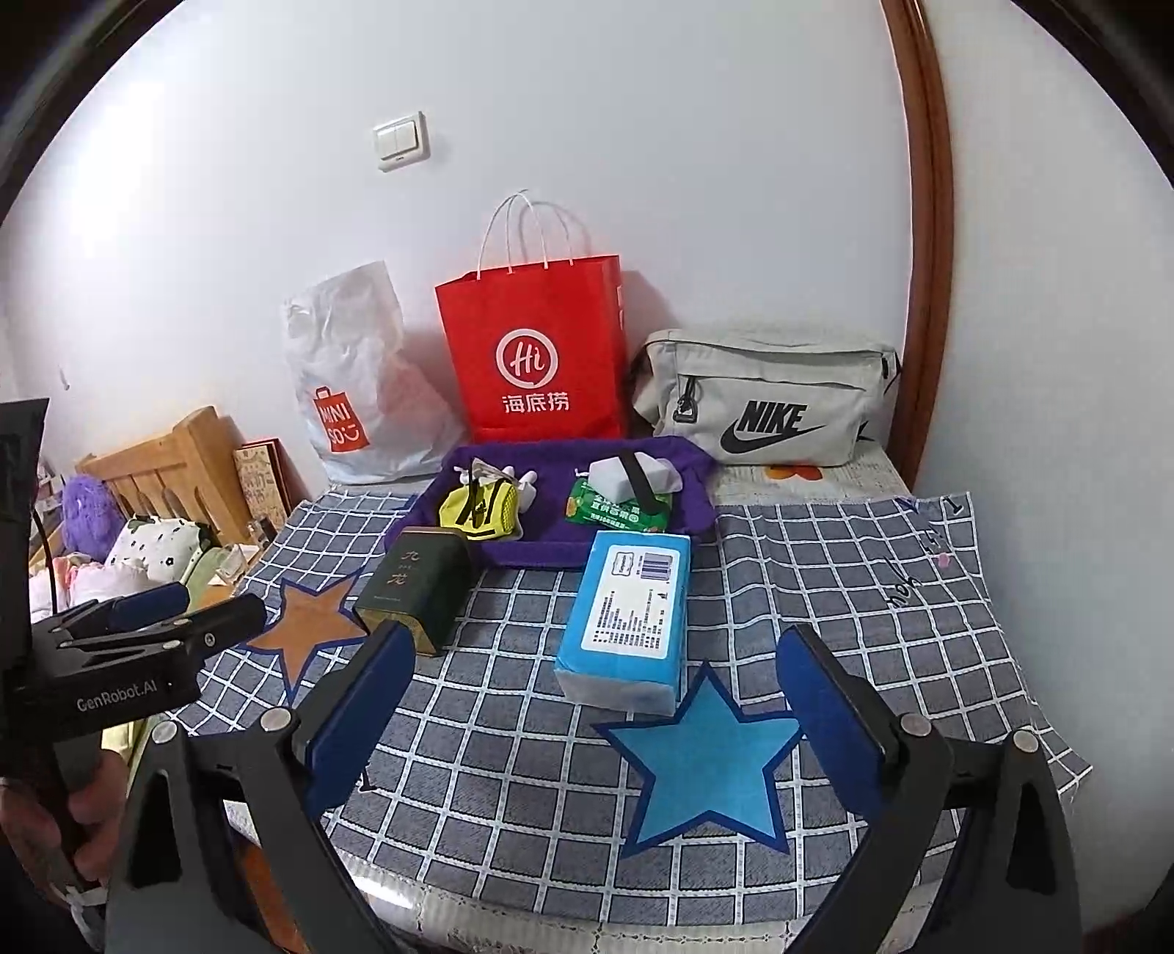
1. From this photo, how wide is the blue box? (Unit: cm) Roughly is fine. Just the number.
9
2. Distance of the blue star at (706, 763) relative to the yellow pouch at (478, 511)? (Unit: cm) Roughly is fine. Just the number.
37
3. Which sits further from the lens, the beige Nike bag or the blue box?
beige Nike bag
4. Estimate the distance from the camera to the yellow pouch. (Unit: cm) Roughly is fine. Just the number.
52
